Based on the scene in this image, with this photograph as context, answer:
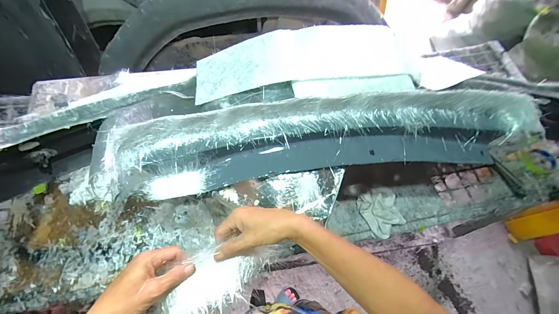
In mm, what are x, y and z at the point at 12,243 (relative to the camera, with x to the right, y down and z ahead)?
(-644, 210, 639)

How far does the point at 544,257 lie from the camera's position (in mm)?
1391

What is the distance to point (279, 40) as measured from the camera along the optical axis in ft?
2.041

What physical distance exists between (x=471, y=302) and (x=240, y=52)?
1.616m

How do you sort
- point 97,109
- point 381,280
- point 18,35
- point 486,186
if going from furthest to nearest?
point 18,35 → point 486,186 → point 97,109 → point 381,280

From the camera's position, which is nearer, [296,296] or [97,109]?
[97,109]

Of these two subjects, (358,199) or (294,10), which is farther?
(294,10)

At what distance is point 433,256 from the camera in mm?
1423

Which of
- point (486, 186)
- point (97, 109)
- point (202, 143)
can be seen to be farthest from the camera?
point (486, 186)

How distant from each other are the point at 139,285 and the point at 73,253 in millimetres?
448

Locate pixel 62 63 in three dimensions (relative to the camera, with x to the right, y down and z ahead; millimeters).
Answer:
(-1107, -478, 1347)

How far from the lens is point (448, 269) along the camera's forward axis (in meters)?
1.407

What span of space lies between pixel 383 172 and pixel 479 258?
1.128 meters

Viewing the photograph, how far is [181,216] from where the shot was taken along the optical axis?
704 millimetres

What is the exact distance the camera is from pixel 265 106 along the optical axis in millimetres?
499

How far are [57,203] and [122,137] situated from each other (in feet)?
1.366

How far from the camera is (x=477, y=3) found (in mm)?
1831

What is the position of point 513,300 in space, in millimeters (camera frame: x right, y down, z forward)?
(1185, 727, 1339)

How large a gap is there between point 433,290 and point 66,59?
7.133 ft

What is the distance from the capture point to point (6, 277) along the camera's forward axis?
601 millimetres

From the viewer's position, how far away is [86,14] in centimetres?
129.3

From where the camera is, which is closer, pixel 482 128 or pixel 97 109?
pixel 482 128

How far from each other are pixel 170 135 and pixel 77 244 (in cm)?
41.5
